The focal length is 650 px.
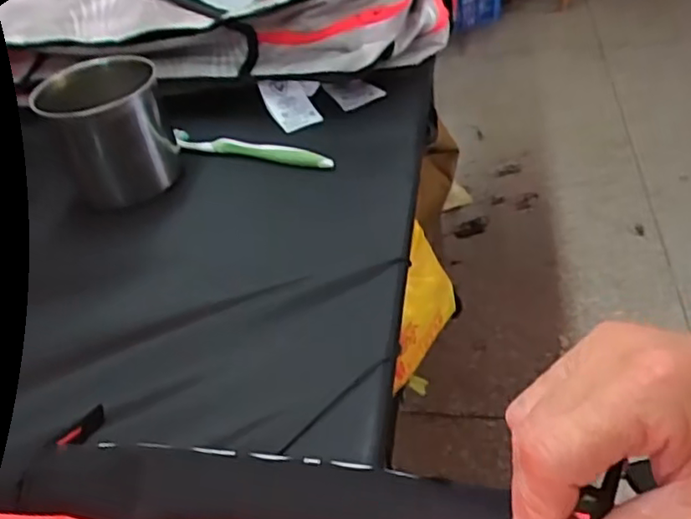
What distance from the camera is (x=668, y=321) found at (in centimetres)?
138.4

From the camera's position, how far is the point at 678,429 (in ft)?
0.646

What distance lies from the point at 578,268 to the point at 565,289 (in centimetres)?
8.5

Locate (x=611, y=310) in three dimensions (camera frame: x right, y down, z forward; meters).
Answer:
(0.562, 0.109, 1.377)

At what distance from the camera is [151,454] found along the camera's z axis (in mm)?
325

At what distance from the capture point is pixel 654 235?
5.048 ft

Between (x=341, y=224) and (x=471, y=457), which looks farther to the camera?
(x=471, y=457)

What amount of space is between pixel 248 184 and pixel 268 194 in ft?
0.087

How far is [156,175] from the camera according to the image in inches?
22.20

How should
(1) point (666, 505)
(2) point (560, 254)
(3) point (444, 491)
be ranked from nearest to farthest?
(1) point (666, 505)
(3) point (444, 491)
(2) point (560, 254)

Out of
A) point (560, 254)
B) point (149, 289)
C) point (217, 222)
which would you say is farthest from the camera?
point (560, 254)

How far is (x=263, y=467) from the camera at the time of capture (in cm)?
32.6

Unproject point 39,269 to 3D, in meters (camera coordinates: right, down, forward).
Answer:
(-0.245, 0.008, 0.521)

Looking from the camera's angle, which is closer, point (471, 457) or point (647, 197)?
point (471, 457)

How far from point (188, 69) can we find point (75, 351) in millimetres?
331

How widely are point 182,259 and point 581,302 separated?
1.098 m

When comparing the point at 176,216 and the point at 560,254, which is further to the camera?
the point at 560,254

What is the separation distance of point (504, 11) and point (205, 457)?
2.592 meters

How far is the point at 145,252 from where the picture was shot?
19.28 inches

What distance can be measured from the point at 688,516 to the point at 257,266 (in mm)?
345

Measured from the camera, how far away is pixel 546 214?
1624mm

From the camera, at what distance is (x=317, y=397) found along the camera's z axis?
1.240 ft

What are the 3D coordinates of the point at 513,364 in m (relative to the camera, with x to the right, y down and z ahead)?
(0.331, 0.207, 1.286)
